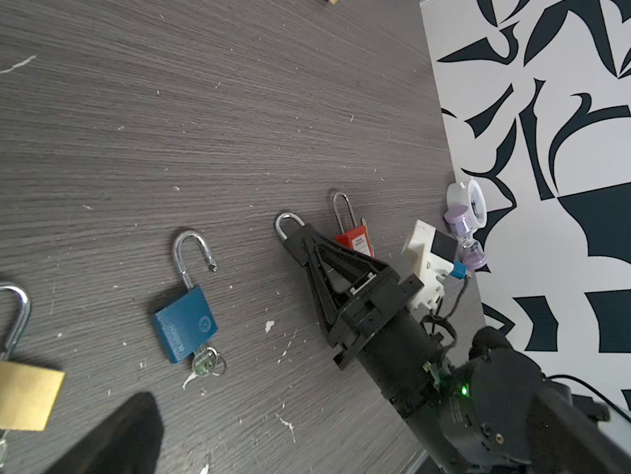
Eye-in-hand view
If I put my fingers on the left side of the blue padlock at pixel (184, 323), from the camera's view, are they between the blue padlock at pixel (184, 323) and the red padlock at pixel (358, 235)?

No

Viewing this photo upside down, on which side of the red padlock at pixel (358, 235) does the blue padlock at pixel (184, 323) appear: left or right?

Right

To bring the camera into contact with one of the red padlock at pixel (358, 235) or the blue padlock at pixel (184, 323), which needs more travel?

The red padlock

Cropping slivers off the image's lower edge, which object is lost sooner, the blue padlock at pixel (184, 323) or the red padlock at pixel (358, 235)?

The blue padlock

